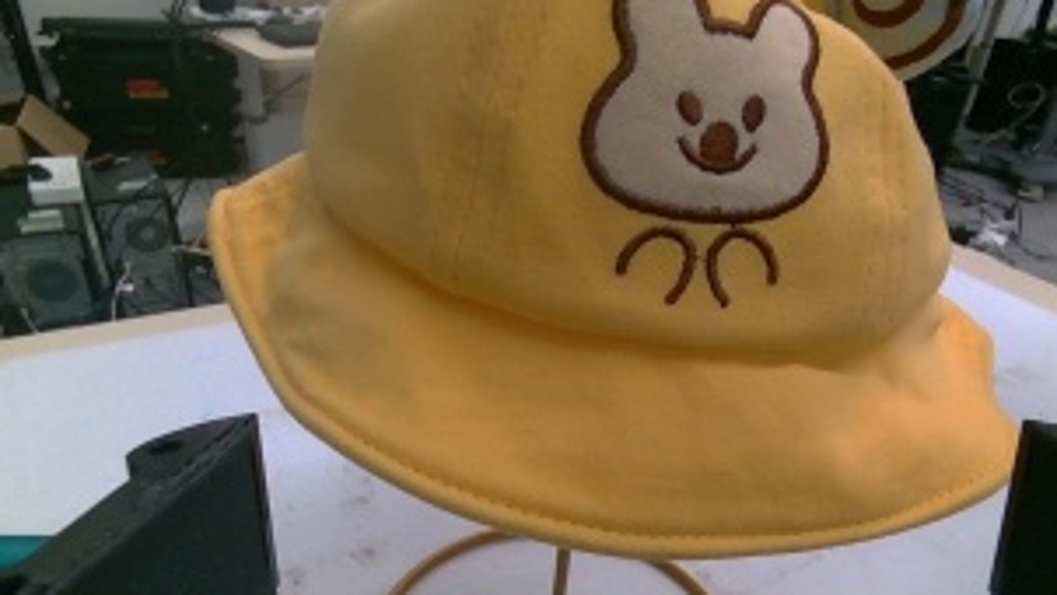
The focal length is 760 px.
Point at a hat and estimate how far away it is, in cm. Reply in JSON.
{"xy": [586, 257], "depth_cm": 14.2}
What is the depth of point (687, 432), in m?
0.146
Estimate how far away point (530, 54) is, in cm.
13.4
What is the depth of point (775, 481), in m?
0.148
